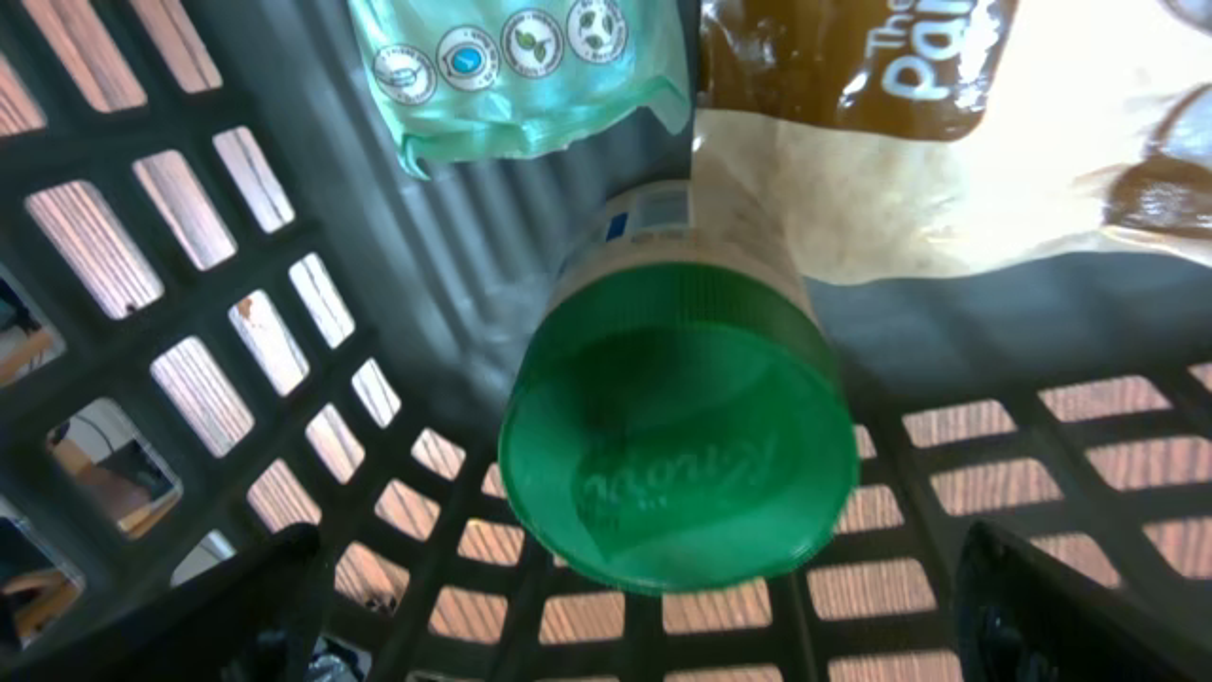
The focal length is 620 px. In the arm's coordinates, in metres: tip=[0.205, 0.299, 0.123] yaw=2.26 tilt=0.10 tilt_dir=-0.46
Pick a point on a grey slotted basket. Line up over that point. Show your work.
Grey slotted basket: at (1074, 463)
Where the gripper would land: (612, 471)
Offset right in the image ~ 0.112 m
Offset up in the image ~ -0.023 m
Image right, in the arm's axes = (cos(yaw), sin(yaw)) = (cos(2.26), sin(2.26)) = (-0.636, 0.772)
Image up, in the arm's axes = (-sin(yaw), cos(yaw)) = (-0.772, -0.636)
Move = offset right * image right + offset up * image up = 0.112 * (-0.636, 0.772) + (-0.023) * (-0.772, -0.636) = (-0.053, 0.101) m
New position = tip + move = (0.205, 0.299) + (-0.053, 0.101) = (0.152, 0.400) m
Length of the move = sqrt((-0.053)**2 + 0.101**2) = 0.114 m
Lined up before moving (within 0.02 m)? 0.114 >= 0.02, so no
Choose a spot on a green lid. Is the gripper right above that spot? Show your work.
Green lid: at (678, 455)
Where the gripper would land: (612, 471)
Offset right in the image ~ 0.012 m
Offset up in the image ~ 0.005 m
Image right, in the arm's axes = (cos(yaw), sin(yaw)) = (cos(2.26), sin(2.26)) = (-0.636, 0.772)
Image up, in the arm's axes = (-sin(yaw), cos(yaw)) = (-0.772, -0.636)
Move = offset right * image right + offset up * image up = 0.012 * (-0.636, 0.772) + 0.005 * (-0.772, -0.636) = (-0.011, 0.006) m
New position = tip + move = (0.205, 0.299) + (-0.011, 0.006) = (0.194, 0.305) m
Length of the move = sqrt((-0.011)**2 + 0.006**2) = 0.013 m
Lined up (within 0.02 m)? 0.013 < 0.02, so yes
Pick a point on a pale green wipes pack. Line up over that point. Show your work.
Pale green wipes pack: at (506, 76)
Where the gripper would land: (612, 471)
Offset right in the image ~ -0.031 m
Offset up in the image ~ 0.061 m
Image right, in the arm's axes = (cos(yaw), sin(yaw)) = (cos(2.26), sin(2.26)) = (-0.636, 0.772)
Image up, in the arm's axes = (-sin(yaw), cos(yaw)) = (-0.772, -0.636)
Move = offset right * image right + offset up * image up = -0.031 * (-0.636, 0.772) + 0.061 * (-0.772, -0.636) = (-0.027, -0.063) m
New position = tip + move = (0.205, 0.299) + (-0.027, -0.063) = (0.178, 0.236) m
Length of the move = sqrt((-0.027)**2 + (-0.063)**2) = 0.069 m
Lined up before moving (within 0.02 m)? 0.069 >= 0.02, so no
